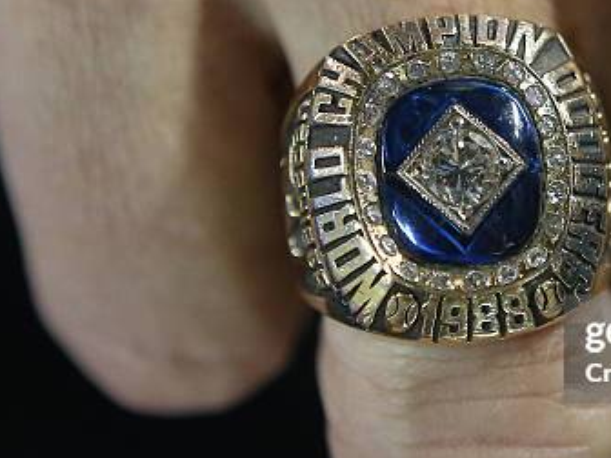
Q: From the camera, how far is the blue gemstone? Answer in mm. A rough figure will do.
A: 114
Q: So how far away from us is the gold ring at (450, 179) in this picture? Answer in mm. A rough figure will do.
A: 114
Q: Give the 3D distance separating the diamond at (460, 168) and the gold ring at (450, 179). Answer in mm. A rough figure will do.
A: 1
